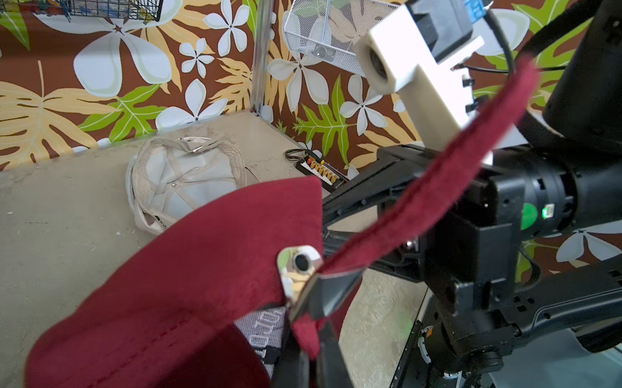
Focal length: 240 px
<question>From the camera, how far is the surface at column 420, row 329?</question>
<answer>Depth: 0.429 meters.</answer>
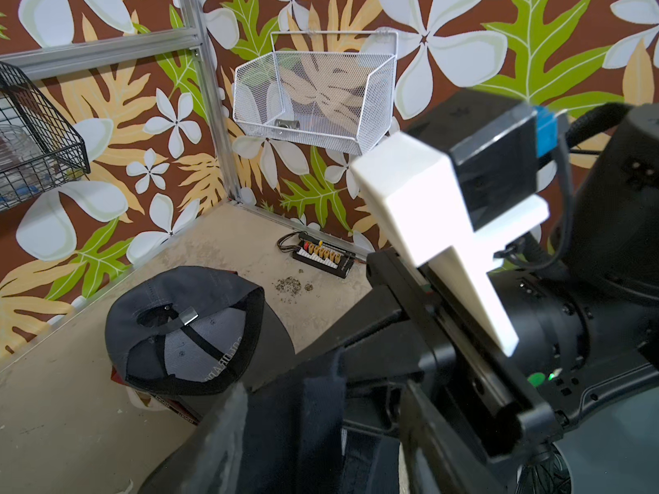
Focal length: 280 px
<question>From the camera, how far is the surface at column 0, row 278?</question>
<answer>Depth: 0.463 meters.</answer>
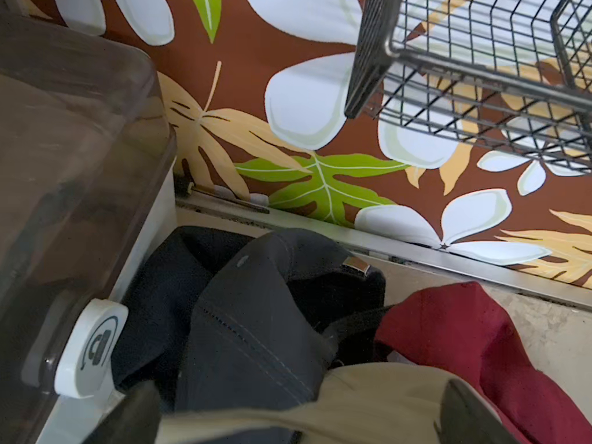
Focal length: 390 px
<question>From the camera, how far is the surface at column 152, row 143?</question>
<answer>Depth: 0.279 meters.</answer>
